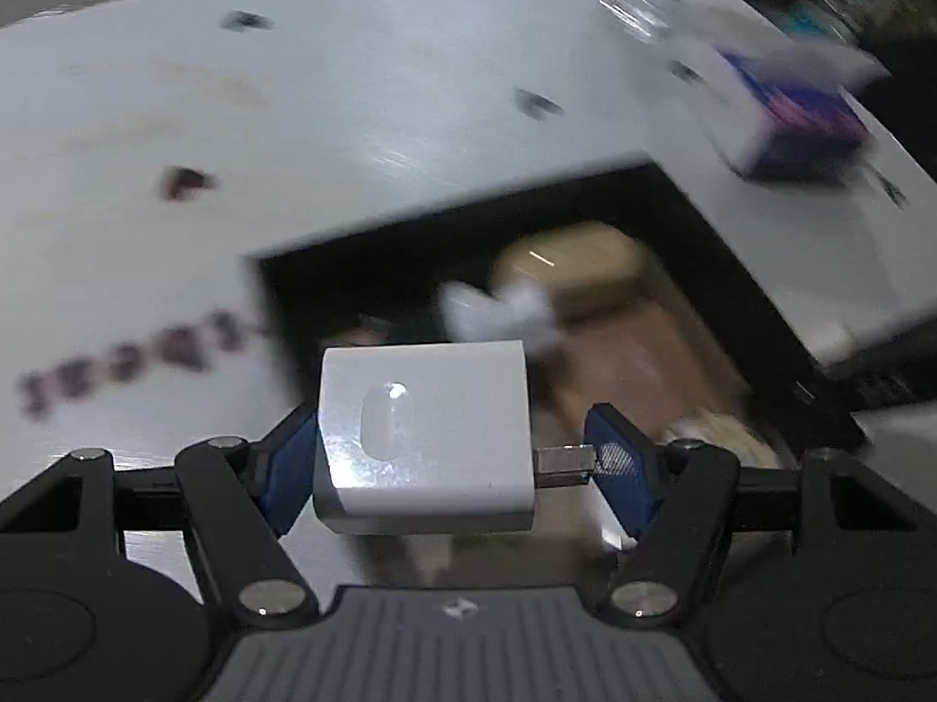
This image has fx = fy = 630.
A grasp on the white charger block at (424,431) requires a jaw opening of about 4.4 cm.
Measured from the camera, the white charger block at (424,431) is 13.1 cm away.
